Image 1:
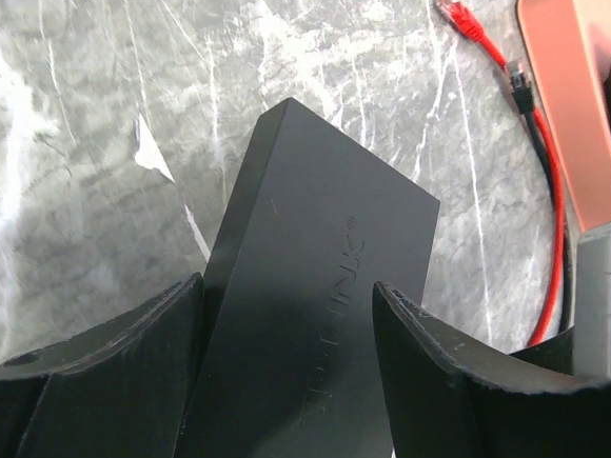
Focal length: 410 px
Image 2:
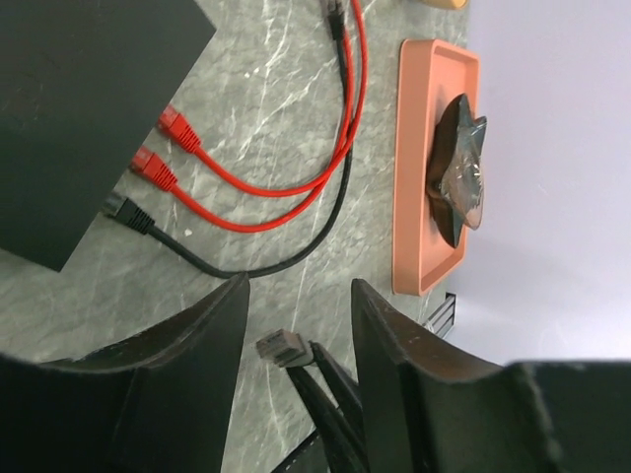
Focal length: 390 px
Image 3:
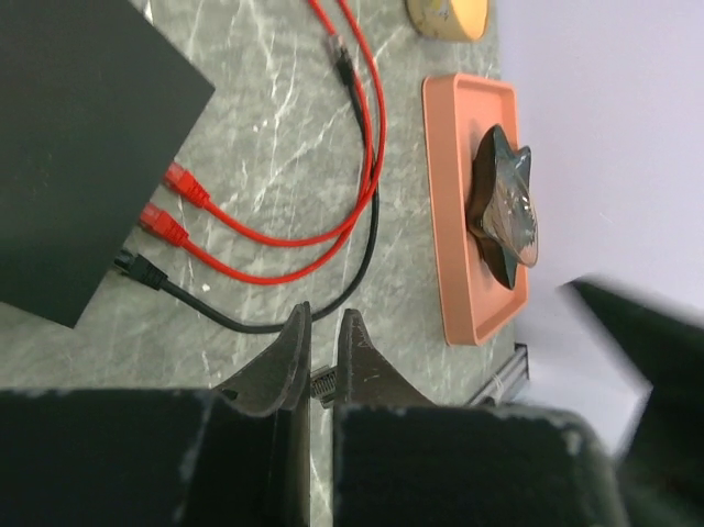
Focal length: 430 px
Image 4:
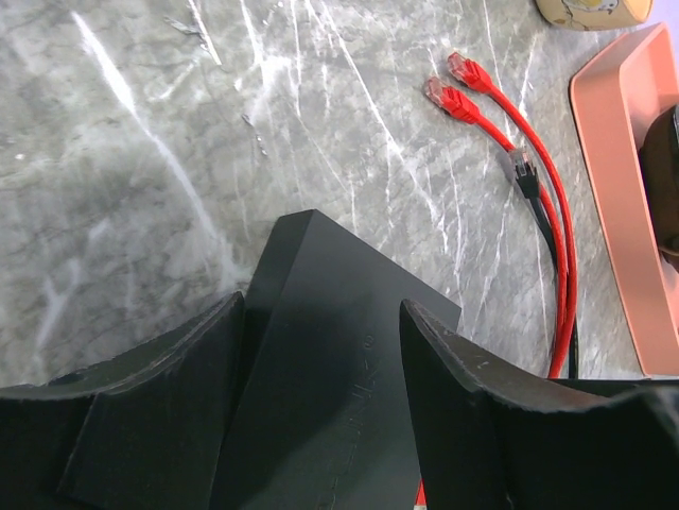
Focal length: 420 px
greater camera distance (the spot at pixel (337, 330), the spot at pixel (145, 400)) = the spot at pixel (337, 330)
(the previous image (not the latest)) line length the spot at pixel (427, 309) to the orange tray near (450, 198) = 135 mm
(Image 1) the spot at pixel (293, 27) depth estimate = 200 mm
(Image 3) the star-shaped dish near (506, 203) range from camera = 563 mm
